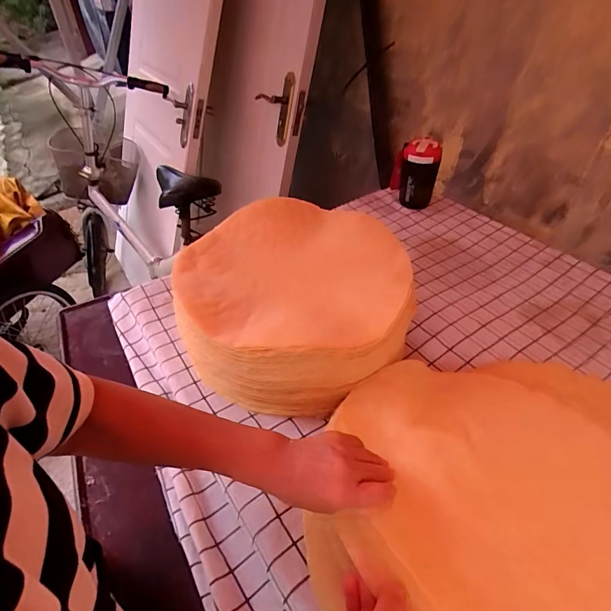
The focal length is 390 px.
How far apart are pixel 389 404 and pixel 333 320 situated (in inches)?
5.00

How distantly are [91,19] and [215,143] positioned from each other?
1.465m

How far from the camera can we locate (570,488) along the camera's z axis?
441 mm

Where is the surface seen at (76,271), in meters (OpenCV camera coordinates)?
(-1.234, -0.183, 2.050)

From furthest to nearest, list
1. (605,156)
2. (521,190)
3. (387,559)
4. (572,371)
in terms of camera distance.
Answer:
(521,190), (605,156), (572,371), (387,559)

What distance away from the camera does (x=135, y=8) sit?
156.9cm

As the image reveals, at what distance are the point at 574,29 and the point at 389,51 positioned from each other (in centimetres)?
42.7

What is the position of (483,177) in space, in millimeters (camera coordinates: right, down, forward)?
(450, -324, 1012)

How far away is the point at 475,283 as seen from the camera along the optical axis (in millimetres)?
764

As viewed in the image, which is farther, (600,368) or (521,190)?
(521,190)

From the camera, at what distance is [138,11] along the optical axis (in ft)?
5.108

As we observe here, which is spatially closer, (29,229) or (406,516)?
(406,516)

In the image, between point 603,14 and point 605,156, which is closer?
point 603,14

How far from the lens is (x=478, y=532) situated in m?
0.413

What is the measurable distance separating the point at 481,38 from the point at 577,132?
0.926 feet

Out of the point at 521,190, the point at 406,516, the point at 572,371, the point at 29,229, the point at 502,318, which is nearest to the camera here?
the point at 406,516

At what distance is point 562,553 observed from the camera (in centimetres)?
39.8

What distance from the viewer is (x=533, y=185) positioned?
0.937 metres

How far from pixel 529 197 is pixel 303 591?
94.7 centimetres

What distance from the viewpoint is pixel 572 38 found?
29.65 inches

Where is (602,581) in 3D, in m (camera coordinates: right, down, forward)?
(0.277, 0.258, 0.380)

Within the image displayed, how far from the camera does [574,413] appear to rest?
527mm

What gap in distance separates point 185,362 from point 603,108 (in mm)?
912
